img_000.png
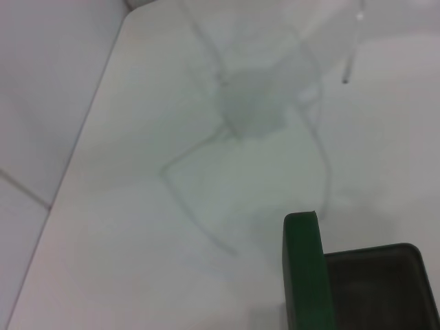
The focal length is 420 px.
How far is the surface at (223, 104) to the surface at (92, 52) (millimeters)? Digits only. 236
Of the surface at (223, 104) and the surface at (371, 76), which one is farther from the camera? surface at (223, 104)
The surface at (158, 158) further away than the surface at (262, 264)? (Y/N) Y
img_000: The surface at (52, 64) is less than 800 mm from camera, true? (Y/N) Y
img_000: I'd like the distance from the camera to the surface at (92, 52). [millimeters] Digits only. 588
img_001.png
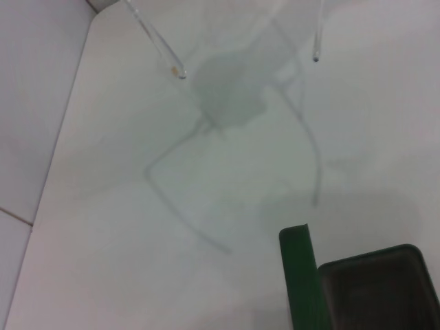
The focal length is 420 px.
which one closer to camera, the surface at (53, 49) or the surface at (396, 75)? surface at (396, 75)
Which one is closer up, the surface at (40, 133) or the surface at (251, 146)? surface at (251, 146)
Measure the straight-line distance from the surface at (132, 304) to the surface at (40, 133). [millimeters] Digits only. 260
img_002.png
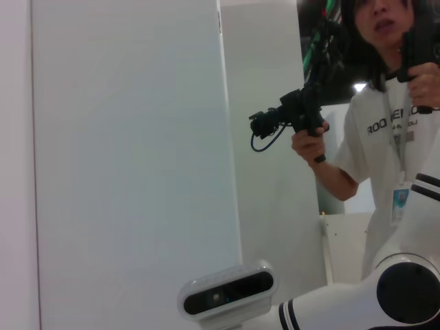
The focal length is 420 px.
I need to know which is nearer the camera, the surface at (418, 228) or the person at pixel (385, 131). surface at (418, 228)
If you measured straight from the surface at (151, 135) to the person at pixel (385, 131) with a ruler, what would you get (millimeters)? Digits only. 614
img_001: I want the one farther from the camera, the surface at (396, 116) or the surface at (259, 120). surface at (259, 120)
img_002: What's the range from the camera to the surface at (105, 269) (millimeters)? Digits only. 771
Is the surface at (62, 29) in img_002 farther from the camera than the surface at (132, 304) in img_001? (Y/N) Y
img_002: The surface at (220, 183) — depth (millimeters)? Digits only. 777
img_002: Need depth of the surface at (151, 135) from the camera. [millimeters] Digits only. 795
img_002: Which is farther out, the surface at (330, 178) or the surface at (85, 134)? surface at (330, 178)
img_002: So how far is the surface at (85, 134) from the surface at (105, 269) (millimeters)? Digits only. 255
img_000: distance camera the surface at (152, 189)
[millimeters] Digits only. 433
